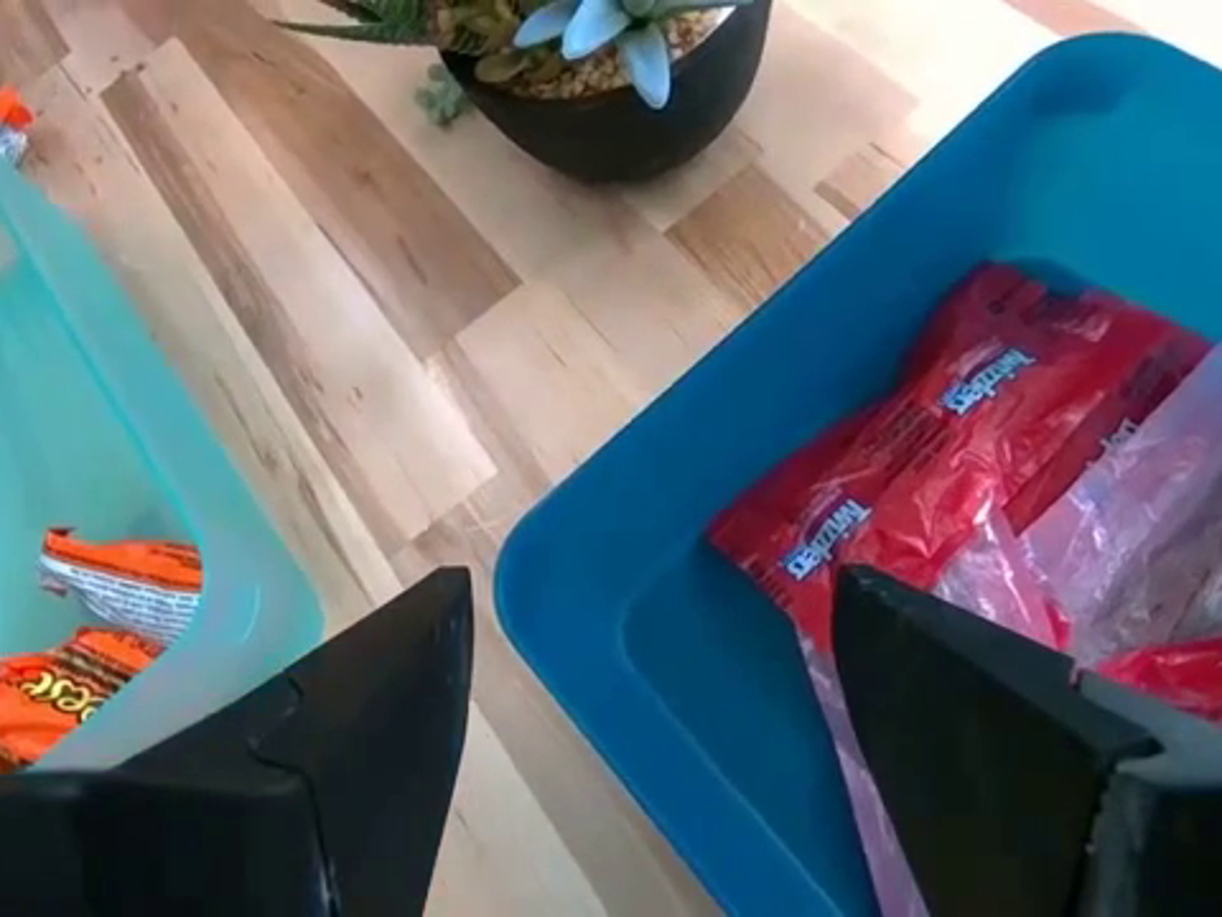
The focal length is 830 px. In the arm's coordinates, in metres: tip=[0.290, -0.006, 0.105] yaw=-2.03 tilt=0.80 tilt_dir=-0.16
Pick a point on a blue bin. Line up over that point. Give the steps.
Blue bin: at (1134, 174)
Where the gripper would land: (757, 696)
Offset right in the image ≈ 0.100 m
Offset up in the image ≈ 0.109 m
Image right, in the arm's axes = (cos(yaw), sin(yaw)) = (cos(-2.03), sin(-2.03)) = (-0.443, -0.896)
Image up, in the arm's axes = (-sin(yaw), cos(yaw)) = (0.896, -0.443)
Move = offset right × image right + offset up × image up = 0.100 × (-0.443, -0.896) + 0.109 × (0.896, -0.443) = (0.053, -0.138) m
New position = tip + move = (0.290, -0.006) + (0.053, -0.138) = (0.343, -0.144) m
Distance to move = √(0.053² + (-0.138)²) = 0.148 m
Lined up to begin with (within 0.02 m)? 0.148 ≥ 0.02, so no
